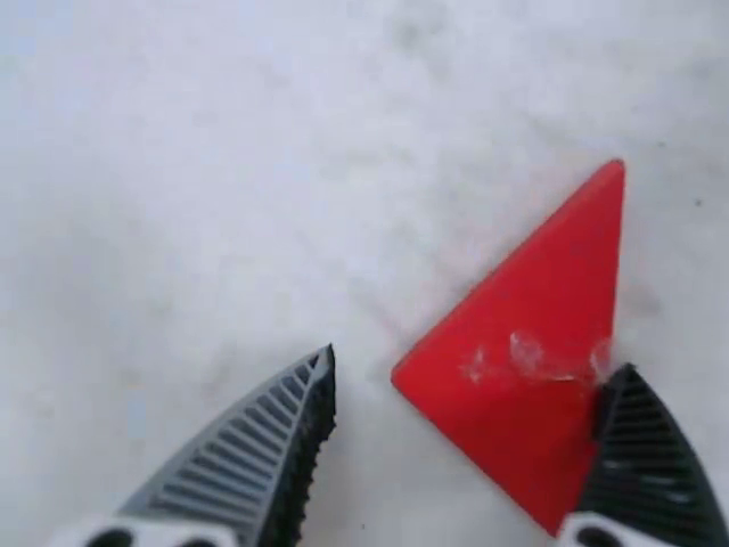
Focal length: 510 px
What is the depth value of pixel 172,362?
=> Somewhere near 0.131 m.
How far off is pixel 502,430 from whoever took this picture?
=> Close to 0.118 m.
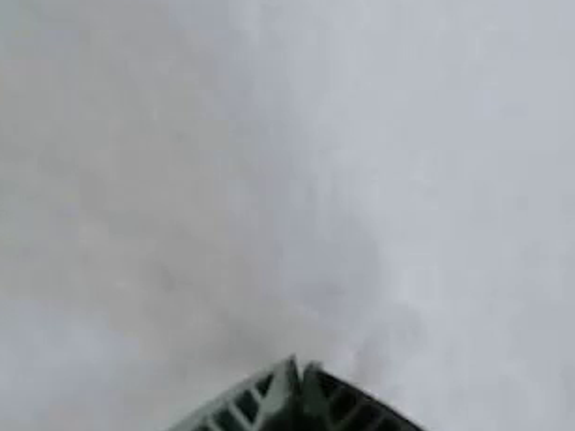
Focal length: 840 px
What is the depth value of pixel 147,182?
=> Somewhere near 0.122 m.
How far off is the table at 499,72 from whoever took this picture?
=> Close to 0.116 m.
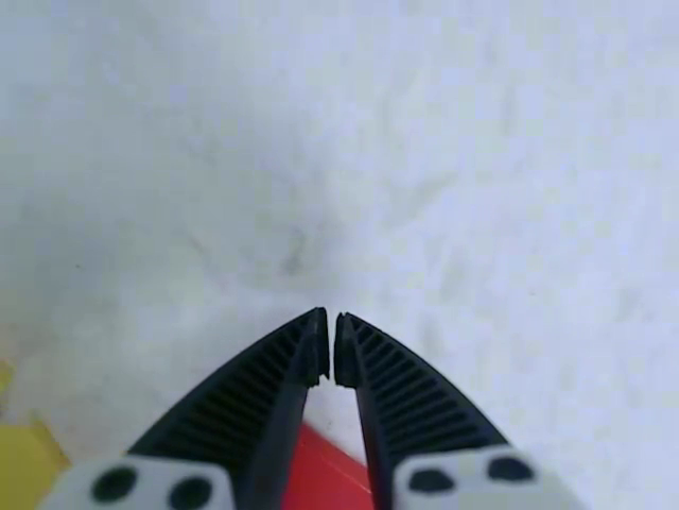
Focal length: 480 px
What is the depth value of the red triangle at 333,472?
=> Somewhere near 0.141 m.
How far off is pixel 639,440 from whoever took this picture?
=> Close to 0.140 m.
